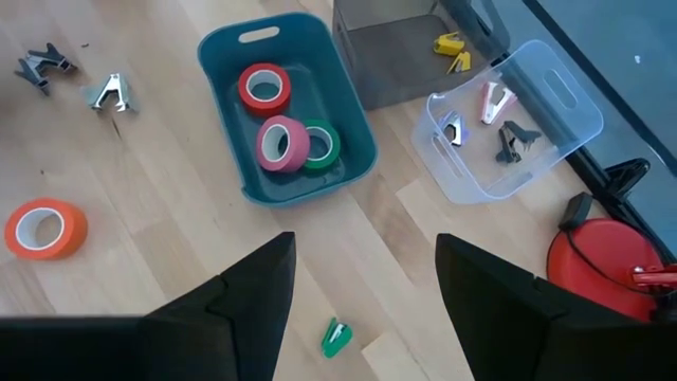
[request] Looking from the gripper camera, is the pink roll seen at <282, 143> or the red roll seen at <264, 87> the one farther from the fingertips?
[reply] The red roll
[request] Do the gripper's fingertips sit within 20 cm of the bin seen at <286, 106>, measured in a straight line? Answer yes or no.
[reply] No
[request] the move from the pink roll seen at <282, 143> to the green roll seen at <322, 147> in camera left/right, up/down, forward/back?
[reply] Right 4.5 cm, down 0.2 cm, forward 2.4 cm
